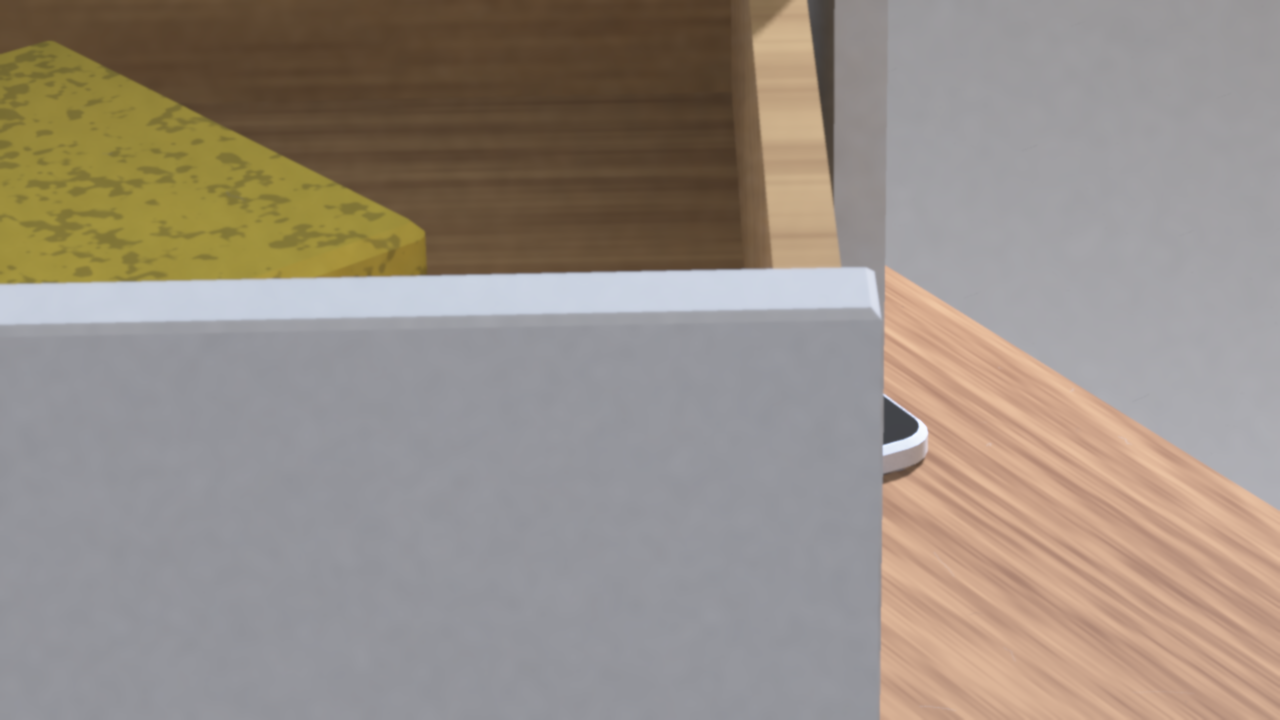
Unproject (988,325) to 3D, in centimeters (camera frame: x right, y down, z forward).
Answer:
(24.6, -2.4, 251.2)

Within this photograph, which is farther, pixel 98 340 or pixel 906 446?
pixel 906 446

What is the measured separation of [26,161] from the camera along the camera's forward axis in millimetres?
517

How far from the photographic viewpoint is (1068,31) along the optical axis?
3016mm

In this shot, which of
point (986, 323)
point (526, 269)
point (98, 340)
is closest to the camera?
point (98, 340)

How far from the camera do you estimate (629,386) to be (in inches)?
14.96

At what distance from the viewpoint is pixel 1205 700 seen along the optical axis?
2.556ft

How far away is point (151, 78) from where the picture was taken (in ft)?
2.033

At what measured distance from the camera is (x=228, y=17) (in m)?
0.615

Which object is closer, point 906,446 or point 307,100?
point 307,100

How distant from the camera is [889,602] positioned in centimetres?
81.9

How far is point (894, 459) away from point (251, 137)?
301 millimetres

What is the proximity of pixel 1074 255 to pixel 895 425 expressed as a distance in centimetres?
175.4

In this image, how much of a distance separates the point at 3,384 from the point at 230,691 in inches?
1.74

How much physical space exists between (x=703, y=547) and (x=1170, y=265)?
2.240 m

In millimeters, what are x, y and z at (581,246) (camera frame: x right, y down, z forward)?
(-9, -18, 565)

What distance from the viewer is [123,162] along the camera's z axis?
0.516m

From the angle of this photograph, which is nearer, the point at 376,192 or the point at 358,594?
the point at 358,594

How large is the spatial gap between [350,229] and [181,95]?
137mm

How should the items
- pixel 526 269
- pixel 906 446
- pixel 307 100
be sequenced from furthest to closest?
pixel 906 446
pixel 307 100
pixel 526 269

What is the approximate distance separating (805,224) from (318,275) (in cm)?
8.5

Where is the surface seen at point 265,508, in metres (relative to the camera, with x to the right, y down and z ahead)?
(-0.041, 0.016, 0.386)

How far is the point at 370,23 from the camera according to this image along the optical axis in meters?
0.615
